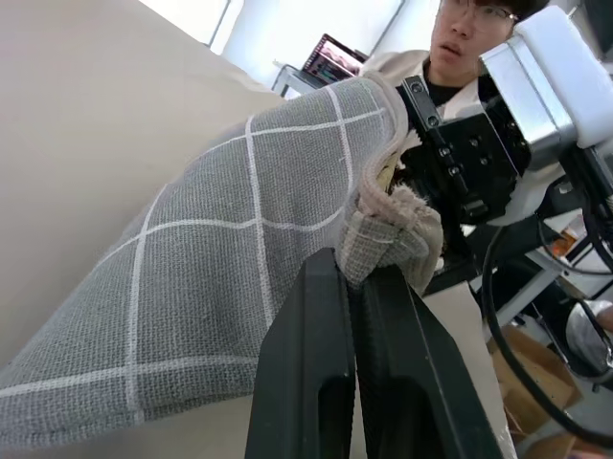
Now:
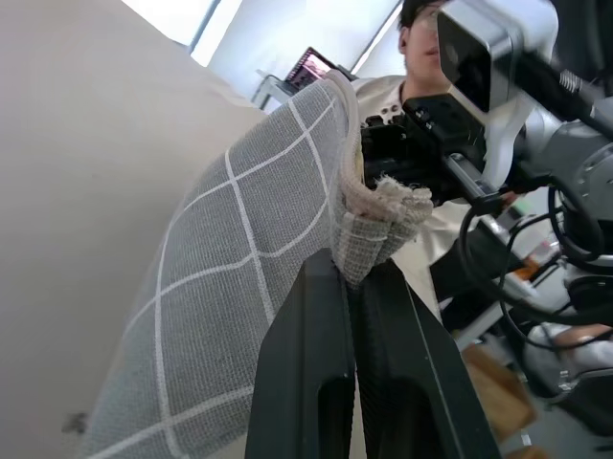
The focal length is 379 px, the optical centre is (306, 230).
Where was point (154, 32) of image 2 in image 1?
[169, 26]
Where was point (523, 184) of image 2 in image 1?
moved
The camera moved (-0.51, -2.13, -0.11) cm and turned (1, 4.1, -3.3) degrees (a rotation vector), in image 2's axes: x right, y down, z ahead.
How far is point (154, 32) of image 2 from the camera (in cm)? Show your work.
Match in image 1: (169, 26)
Lens distortion: small
Without the rotation = (169, 26) rotated by (-1, -4.1, 3.3) degrees = (151, 20)
Parallax in y = 20 - 32 = -12 px
Pixels from centre = 20 - 230 = -210 px
Depth = (focal length * move down - pixels from centre * move ahead) / parallax = (379 * (-2.13) - (-210) * (-0.11)) / (-12) = (-807.27 - 23.1) / (-12) = -830.37 / (-12) = 69.2 cm
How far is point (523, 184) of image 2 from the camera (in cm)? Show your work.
Match in image 1: it moved, so can't triangulate
Estimated depth ≈ 21.2 cm
